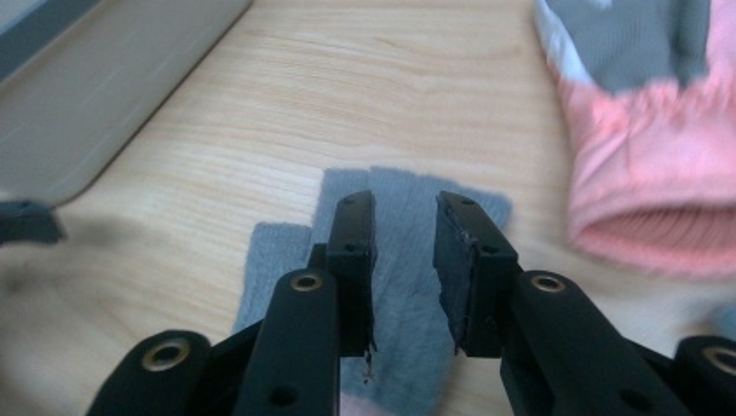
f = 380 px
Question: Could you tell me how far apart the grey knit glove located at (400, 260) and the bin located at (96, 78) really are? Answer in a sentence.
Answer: The distance of the grey knit glove located at (400, 260) from the bin located at (96, 78) is about 21.7 centimetres.

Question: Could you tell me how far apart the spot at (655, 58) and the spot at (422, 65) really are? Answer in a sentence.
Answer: The distance of the spot at (655, 58) from the spot at (422, 65) is about 12.5 centimetres.

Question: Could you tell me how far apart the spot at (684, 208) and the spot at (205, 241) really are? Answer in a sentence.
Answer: The distance of the spot at (684, 208) from the spot at (205, 241) is about 21.0 centimetres.

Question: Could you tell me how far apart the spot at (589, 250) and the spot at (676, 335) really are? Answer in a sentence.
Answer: The distance of the spot at (589, 250) from the spot at (676, 335) is about 4.1 centimetres.

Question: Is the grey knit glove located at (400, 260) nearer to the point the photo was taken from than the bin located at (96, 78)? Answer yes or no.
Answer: yes

